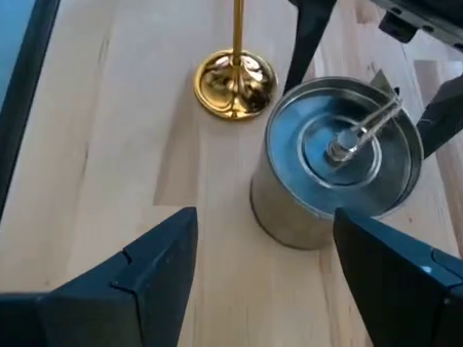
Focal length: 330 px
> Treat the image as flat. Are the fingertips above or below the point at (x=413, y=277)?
In the image, the fingertips are above the point at (x=413, y=277).
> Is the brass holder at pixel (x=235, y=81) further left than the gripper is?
Yes.
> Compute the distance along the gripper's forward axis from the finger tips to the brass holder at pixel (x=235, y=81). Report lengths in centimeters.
About 16.6 cm, forward only.
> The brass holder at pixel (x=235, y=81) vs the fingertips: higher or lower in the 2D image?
In the 2D image, the brass holder at pixel (x=235, y=81) appears higher than the fingertips.
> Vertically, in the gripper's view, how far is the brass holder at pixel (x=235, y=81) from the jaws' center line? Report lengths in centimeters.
Shift 2.3 cm up to line up.
